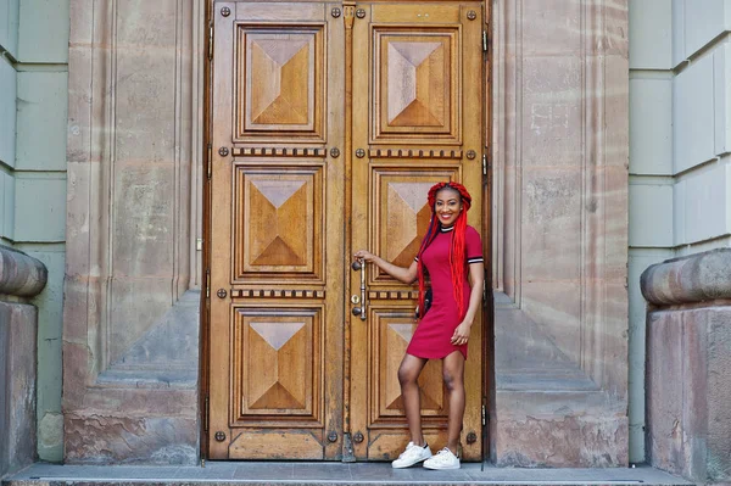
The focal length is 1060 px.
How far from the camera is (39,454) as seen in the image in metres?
7.40

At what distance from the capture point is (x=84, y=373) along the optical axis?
7.31 metres

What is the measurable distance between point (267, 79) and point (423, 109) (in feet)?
3.82

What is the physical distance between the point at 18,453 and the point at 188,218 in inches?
76.7

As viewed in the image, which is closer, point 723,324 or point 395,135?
point 723,324

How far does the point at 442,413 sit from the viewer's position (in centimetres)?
763

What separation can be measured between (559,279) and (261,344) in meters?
2.18

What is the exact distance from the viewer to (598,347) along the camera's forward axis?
7.42m

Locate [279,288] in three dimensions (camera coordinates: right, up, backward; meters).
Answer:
(-0.62, -0.33, -7.69)

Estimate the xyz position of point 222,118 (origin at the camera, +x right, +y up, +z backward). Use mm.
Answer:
(-1043, 906, -7727)

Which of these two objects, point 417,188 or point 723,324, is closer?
point 723,324

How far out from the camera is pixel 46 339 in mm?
7484

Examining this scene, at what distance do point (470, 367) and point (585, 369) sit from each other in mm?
811

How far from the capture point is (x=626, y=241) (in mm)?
7488

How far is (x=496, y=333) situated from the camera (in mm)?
7441

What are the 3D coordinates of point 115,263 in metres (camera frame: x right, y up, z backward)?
(-1.76, -0.15, -7.46)

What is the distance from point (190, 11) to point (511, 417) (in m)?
3.66

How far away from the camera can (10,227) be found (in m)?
7.44

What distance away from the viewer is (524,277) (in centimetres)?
748

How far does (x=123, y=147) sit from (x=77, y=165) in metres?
0.34
